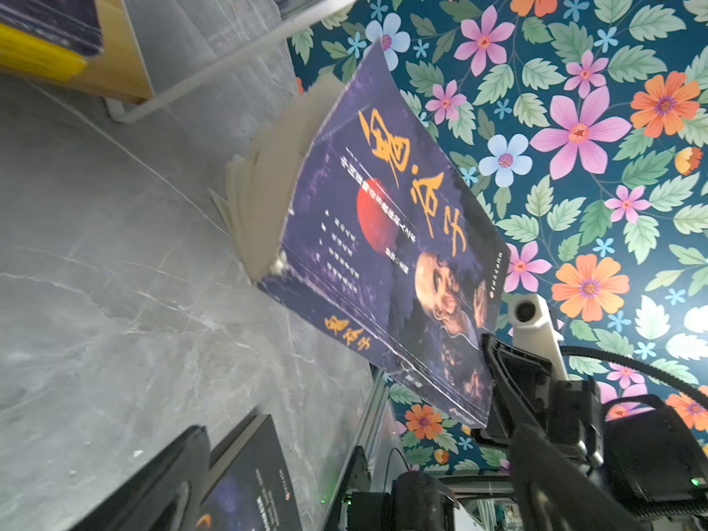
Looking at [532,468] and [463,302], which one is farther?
[463,302]

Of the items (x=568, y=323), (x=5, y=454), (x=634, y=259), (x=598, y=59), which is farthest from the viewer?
(x=568, y=323)

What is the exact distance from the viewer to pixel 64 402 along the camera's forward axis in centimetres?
18.3

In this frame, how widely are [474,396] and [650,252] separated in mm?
528

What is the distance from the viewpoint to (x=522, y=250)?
586 mm

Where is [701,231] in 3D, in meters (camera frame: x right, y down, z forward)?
(0.569, -0.052, 0.494)

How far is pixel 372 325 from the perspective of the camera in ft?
0.531

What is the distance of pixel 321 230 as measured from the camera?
14.6cm

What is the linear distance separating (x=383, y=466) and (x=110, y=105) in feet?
2.166

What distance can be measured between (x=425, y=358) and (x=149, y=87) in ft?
0.865

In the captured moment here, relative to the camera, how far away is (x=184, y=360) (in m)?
0.260

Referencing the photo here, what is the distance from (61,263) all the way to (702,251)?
32.08 inches

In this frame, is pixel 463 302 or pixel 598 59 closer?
pixel 463 302

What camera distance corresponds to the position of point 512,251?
0.591 metres

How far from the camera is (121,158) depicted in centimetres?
24.2

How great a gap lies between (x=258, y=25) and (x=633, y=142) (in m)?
0.625

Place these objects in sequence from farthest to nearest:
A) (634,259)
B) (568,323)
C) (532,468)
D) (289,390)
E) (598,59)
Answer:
(568,323) > (634,259) > (598,59) > (289,390) > (532,468)

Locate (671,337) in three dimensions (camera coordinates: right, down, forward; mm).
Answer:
(566, 120, 538)

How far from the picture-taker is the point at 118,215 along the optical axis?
0.232 m

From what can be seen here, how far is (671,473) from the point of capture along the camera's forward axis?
0.245m

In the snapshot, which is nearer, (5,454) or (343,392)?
(5,454)

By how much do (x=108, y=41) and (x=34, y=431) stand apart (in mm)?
225

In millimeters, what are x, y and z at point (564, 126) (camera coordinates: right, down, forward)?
(360, -222, 522)
